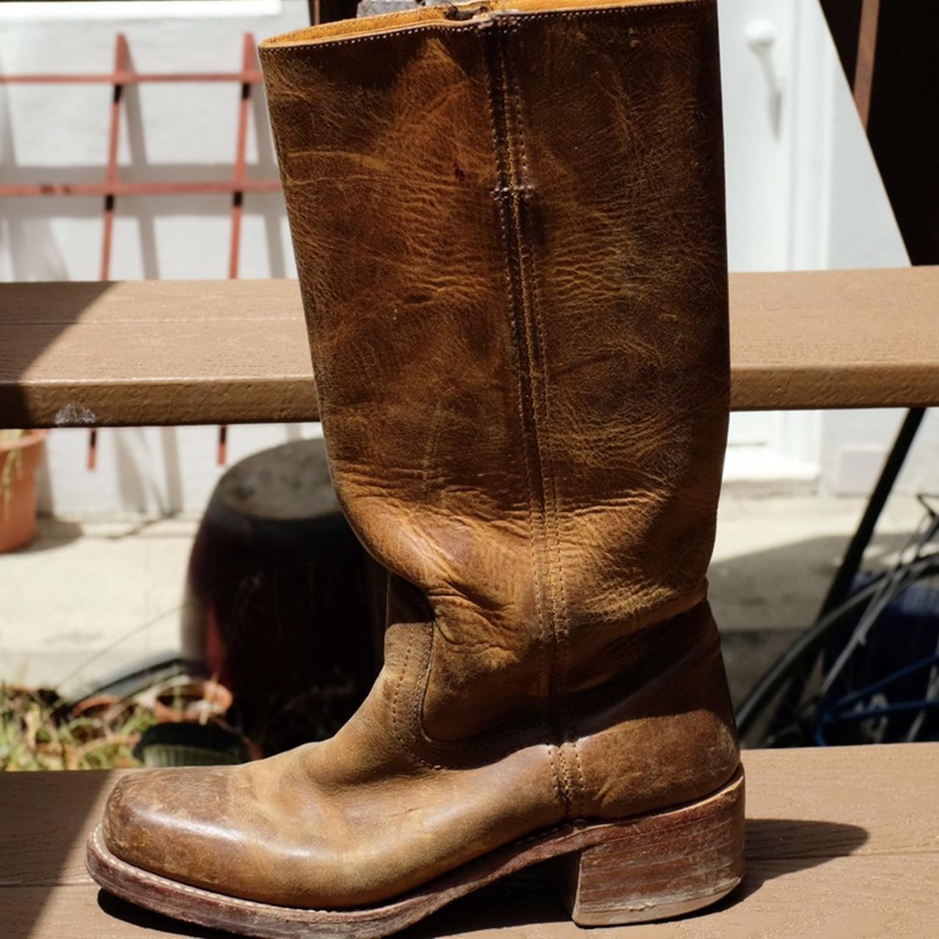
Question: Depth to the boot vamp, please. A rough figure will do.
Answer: 108 centimetres or so.

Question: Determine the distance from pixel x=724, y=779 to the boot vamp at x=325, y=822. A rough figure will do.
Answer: Around 20 centimetres.

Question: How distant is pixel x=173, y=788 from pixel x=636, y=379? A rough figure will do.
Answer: approx 32 centimetres

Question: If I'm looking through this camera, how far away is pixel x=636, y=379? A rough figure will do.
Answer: Depth: 102 centimetres.

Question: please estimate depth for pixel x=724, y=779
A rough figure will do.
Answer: Its depth is about 109 centimetres.

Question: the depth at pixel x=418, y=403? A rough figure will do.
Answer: I'd say 102 centimetres.

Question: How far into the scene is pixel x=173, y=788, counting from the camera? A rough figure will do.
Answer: Approximately 110 centimetres.

